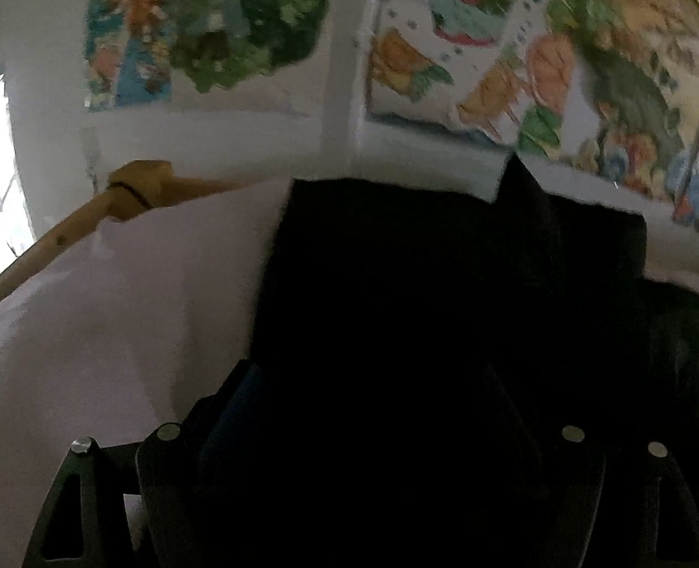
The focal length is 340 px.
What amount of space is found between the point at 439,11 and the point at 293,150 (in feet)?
0.841

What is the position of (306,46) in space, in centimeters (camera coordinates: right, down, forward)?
(-5.6, -27.5, 31.5)

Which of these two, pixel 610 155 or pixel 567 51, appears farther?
pixel 610 155

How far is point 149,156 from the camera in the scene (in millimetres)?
428

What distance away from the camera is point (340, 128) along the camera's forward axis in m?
0.385

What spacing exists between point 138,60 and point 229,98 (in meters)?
0.171

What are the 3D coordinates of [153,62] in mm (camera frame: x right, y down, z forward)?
(-280, -301, 325)

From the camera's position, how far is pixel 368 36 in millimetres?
300

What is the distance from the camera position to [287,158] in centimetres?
42.0

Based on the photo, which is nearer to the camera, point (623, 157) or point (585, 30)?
point (585, 30)

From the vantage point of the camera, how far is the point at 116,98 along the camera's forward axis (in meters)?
0.359

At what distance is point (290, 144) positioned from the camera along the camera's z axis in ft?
1.333

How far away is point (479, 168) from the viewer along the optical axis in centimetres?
39.6

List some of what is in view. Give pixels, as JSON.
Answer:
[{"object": "wood-framed bed", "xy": [139, 185]}]

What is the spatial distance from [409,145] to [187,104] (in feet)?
1.016

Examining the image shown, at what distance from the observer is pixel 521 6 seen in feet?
0.789

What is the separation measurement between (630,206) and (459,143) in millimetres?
325
